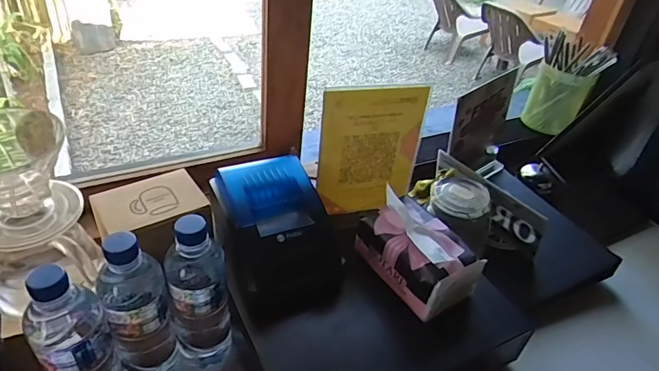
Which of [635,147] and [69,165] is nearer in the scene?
[635,147]

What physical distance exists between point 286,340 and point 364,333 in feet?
0.311

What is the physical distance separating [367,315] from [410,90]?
11.33 inches

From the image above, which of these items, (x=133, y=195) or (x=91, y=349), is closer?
(x=91, y=349)

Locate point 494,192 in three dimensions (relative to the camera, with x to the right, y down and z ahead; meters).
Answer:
(0.261, 0.011, 0.715)

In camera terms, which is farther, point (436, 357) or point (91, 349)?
point (436, 357)

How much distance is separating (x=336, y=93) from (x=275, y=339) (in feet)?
0.984

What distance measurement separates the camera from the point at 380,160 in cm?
64.1

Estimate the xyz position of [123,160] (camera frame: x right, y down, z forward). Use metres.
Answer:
(-1.103, -0.132, 2.422)

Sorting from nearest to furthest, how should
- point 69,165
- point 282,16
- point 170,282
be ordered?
point 170,282 < point 282,16 < point 69,165

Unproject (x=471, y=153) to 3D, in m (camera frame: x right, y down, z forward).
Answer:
(0.276, -0.063, 0.883)

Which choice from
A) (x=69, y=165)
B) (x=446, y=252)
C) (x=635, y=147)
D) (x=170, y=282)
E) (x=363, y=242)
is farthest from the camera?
(x=69, y=165)

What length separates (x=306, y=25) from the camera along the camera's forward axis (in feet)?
2.279

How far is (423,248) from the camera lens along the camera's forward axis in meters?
0.516

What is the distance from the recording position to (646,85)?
27.82 inches

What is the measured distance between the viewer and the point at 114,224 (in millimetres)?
485

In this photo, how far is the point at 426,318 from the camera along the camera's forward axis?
0.535 m

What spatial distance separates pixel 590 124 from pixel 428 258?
502mm

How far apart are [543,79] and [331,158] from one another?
1.854 feet

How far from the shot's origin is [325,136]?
1.940ft

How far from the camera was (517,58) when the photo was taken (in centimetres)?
267.4

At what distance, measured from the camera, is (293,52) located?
28.22 inches

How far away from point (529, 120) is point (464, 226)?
43.7 cm
